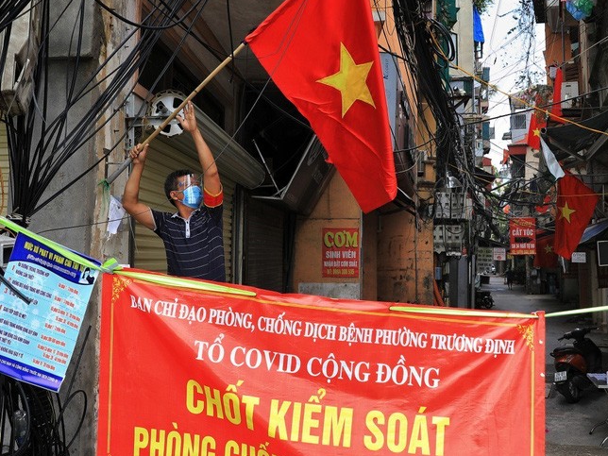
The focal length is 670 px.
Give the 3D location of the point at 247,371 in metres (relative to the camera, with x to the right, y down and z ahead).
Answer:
(-0.27, 0.70, 3.27)

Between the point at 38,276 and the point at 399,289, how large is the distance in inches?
556

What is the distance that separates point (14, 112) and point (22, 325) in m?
1.57

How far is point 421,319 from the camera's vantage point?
318cm

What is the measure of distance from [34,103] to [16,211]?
851 mm

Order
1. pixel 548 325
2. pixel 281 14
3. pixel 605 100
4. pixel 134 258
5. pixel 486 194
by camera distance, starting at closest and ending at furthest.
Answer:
1. pixel 281 14
2. pixel 134 258
3. pixel 605 100
4. pixel 486 194
5. pixel 548 325

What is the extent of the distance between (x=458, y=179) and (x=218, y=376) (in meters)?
15.1

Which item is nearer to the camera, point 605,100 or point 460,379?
point 460,379

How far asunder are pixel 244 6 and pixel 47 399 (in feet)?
14.1

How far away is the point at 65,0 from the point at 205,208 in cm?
190

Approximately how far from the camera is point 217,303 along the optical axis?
11.1 ft

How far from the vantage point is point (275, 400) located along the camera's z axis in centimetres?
322

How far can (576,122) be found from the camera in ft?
30.3

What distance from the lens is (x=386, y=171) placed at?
16.0ft

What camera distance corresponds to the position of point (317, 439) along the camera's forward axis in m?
3.16

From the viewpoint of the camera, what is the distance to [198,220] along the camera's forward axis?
495cm

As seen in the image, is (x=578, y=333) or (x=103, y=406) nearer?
(x=103, y=406)

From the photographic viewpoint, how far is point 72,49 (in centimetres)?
499

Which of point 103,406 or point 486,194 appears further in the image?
point 486,194

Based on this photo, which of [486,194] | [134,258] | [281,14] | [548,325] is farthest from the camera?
[548,325]

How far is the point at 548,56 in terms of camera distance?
68.8 feet

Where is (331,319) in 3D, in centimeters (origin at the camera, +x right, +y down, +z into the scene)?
(14, 44, 326)

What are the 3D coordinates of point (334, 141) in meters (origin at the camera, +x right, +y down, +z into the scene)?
(0.22, -0.62, 4.84)
